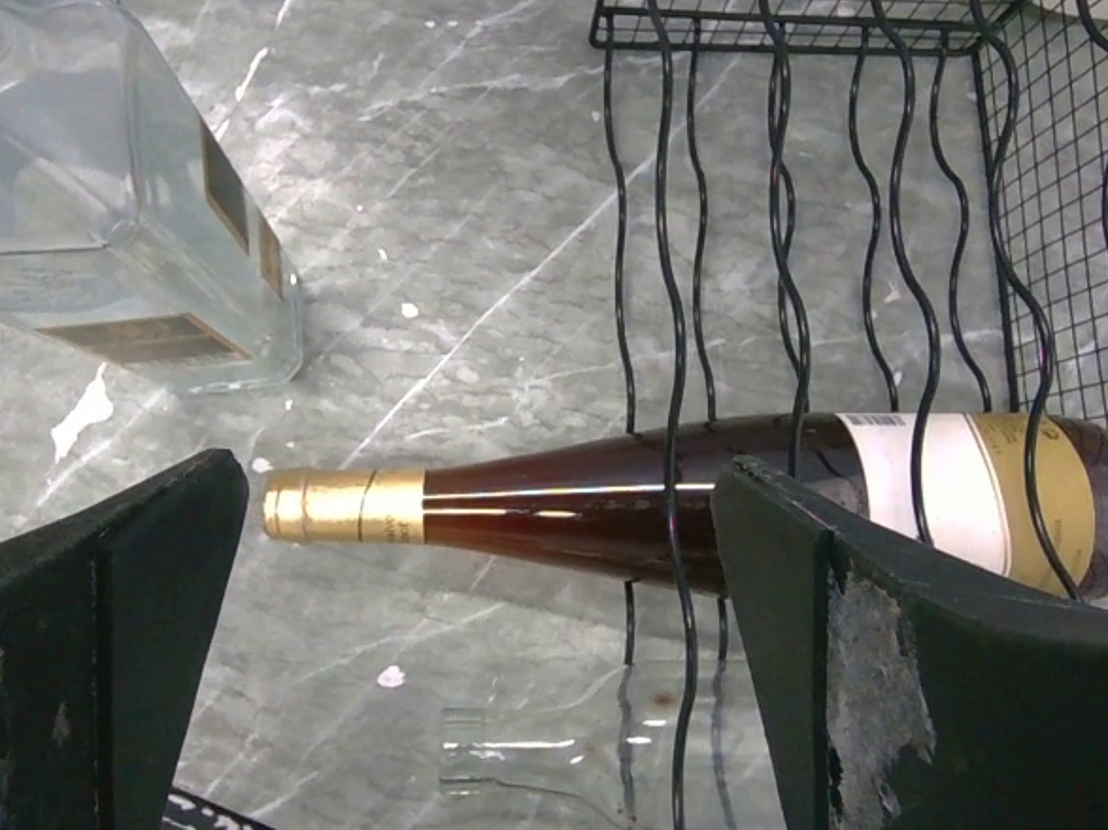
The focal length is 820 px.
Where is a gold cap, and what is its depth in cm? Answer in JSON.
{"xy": [357, 504], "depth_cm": 30.8}
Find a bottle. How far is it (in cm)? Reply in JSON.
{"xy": [74, 221], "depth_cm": 17.8}
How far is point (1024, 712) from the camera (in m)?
0.060
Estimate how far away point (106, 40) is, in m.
0.186
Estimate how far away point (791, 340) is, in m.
0.379
